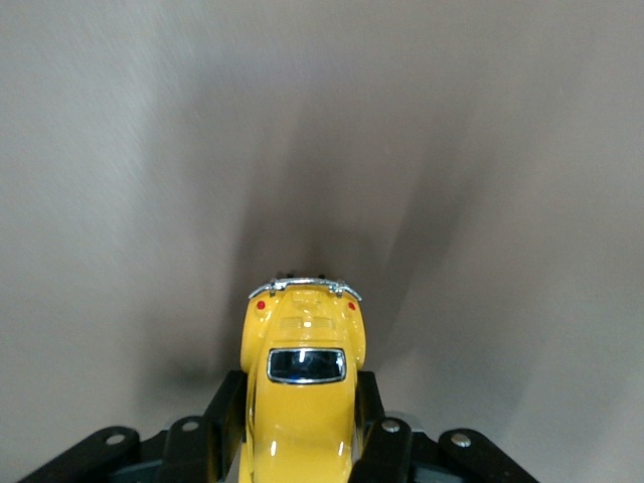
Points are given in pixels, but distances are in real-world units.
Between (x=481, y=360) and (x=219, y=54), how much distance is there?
0.571ft

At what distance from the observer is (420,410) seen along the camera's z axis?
19.0 centimetres

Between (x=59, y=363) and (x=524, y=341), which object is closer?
(x=59, y=363)

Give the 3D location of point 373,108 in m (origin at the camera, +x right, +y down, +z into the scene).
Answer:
(0.018, -0.051, 0.145)

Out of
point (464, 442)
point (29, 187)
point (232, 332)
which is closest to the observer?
point (464, 442)

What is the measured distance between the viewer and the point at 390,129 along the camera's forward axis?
149 millimetres

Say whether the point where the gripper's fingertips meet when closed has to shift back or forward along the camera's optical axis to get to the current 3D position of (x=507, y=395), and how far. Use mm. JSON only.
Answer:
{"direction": "forward", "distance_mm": 35}

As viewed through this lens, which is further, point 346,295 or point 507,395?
point 507,395

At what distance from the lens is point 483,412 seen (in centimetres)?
19.9

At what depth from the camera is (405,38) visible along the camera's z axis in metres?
0.140

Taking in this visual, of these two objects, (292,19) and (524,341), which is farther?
(524,341)

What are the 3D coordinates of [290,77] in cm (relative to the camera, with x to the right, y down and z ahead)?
(-1.2, -5.9, 13.6)

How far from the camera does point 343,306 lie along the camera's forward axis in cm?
14.0

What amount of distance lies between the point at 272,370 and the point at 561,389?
0.551 ft

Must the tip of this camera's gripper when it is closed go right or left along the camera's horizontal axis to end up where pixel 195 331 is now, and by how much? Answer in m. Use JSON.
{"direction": "left", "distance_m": 0.041}

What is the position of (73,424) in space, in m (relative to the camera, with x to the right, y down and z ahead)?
(-0.101, 0.072, 0.156)

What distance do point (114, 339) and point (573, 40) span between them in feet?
0.705

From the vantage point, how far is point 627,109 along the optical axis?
0.167m

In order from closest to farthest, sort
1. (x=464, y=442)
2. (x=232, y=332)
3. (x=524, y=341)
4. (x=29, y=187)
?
(x=464, y=442)
(x=29, y=187)
(x=232, y=332)
(x=524, y=341)

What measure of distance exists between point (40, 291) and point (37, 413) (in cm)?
5.2

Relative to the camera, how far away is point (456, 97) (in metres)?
0.150

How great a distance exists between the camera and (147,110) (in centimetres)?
13.0

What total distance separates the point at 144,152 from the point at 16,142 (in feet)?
0.126

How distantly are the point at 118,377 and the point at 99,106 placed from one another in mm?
102

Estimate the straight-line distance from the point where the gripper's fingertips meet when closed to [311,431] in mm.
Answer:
40

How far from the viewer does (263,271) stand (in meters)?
0.154

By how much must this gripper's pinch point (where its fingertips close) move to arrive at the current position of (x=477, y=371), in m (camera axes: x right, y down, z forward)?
(0.085, 0.000, 0.026)
